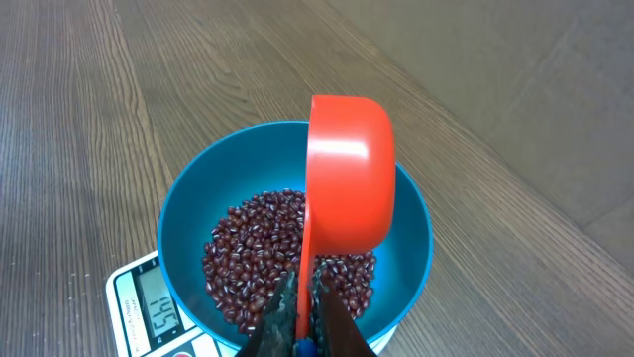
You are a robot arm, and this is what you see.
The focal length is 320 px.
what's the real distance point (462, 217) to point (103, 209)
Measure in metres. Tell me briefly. Straight-line distance, point (462, 217) to point (103, 209): 0.360 m.
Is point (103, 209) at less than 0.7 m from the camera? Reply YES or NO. YES.
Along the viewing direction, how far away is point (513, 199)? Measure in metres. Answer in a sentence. Measured from the camera, point (513, 199) is 0.365 m away.
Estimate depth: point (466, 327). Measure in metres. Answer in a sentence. Seen from the camera, point (466, 327) lies at a depth of 0.269 m.
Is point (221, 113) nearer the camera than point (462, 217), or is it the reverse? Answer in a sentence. Between point (221, 113) and point (462, 217), the one closer to the camera is point (462, 217).
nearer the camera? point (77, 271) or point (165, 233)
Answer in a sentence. In this photo, of point (77, 271) and point (165, 233), the one closer to the camera is point (165, 233).
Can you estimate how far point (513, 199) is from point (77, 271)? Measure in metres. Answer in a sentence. Measured in 3D, the distance from point (77, 271) to point (513, 199) is 0.440 m.
